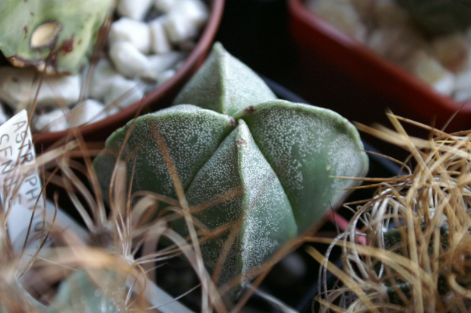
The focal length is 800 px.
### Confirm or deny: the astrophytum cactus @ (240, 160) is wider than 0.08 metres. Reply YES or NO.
NO

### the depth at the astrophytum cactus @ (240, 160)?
about 0.148 metres

